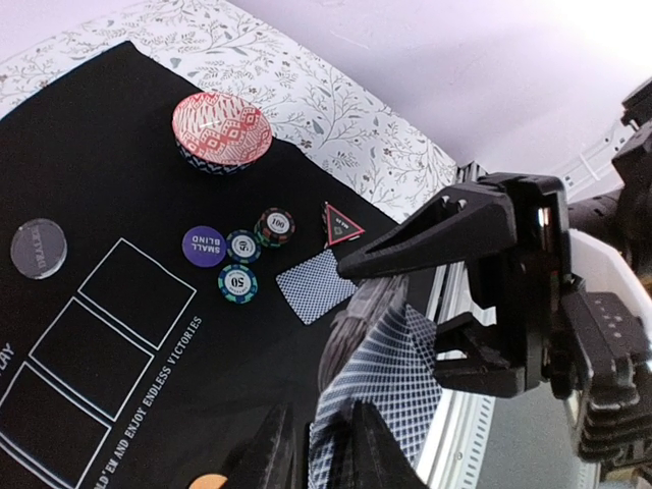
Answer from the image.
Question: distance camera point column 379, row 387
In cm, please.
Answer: 10.9

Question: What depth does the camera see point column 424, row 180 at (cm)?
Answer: 59.5

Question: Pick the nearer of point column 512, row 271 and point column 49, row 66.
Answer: point column 512, row 271

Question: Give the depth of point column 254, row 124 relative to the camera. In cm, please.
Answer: 40.7

